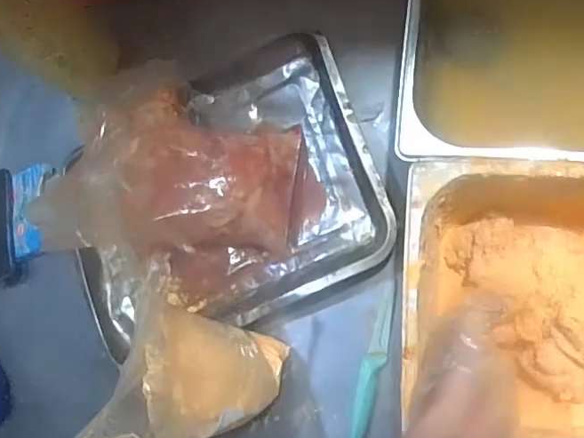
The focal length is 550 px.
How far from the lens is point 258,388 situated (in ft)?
1.802

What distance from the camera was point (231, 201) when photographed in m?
0.568

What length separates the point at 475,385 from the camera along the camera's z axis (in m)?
0.364

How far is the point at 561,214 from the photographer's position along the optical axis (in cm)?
49.1

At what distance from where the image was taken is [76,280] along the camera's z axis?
65.4 centimetres

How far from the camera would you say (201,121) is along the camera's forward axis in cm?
67.0

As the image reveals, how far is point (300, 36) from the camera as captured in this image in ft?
2.064
